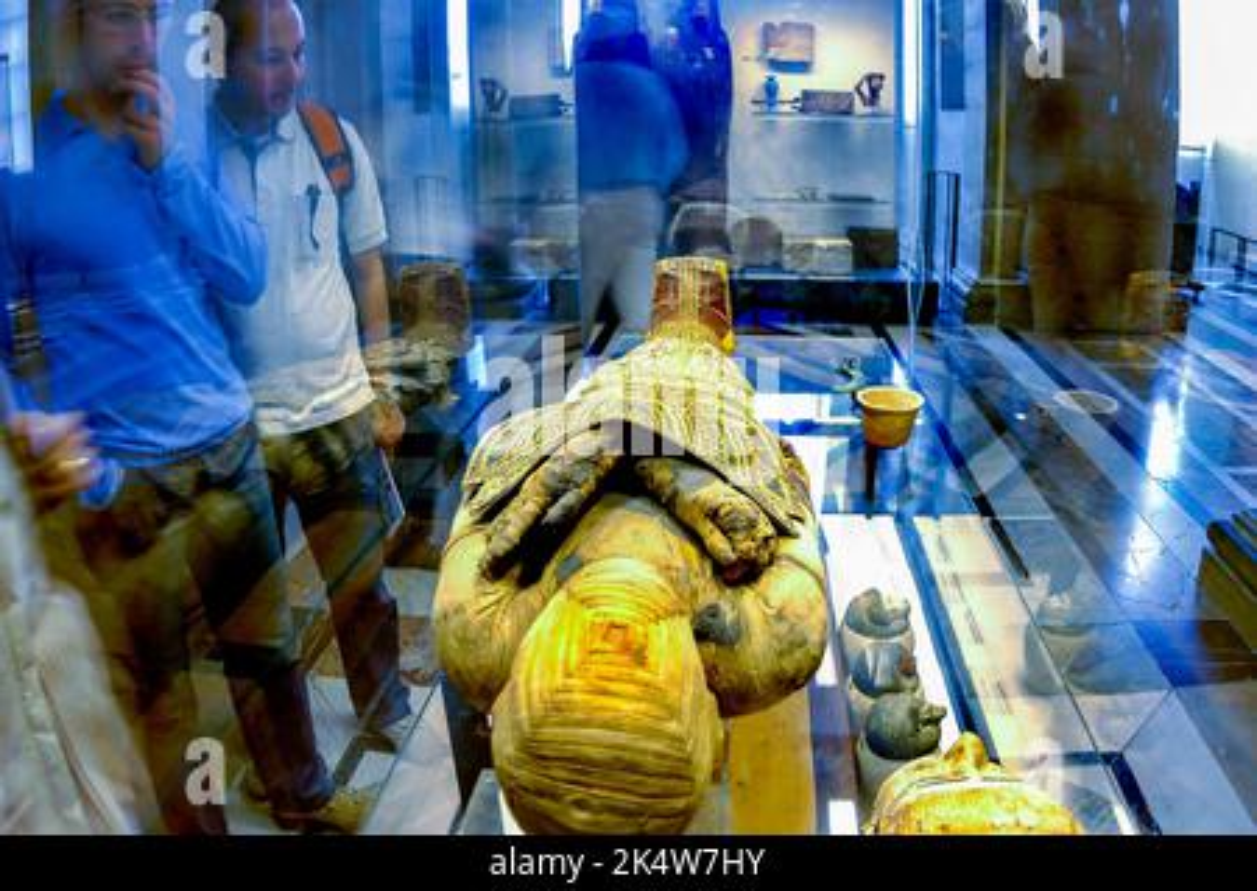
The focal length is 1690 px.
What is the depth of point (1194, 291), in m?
2.45
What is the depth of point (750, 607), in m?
1.86
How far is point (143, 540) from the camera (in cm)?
222.4
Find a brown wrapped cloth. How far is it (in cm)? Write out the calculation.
Position in the image: (632, 579)
Endpoints: (571, 830), (710, 261)
Apparent span = √((710 − 571)² + (830 − 261)²) = 586 px
True span ≈ 65.0 cm
Distance from the camera = focal length × true span / apparent span = 1690 × 65.0 / 586 = 187.5 cm
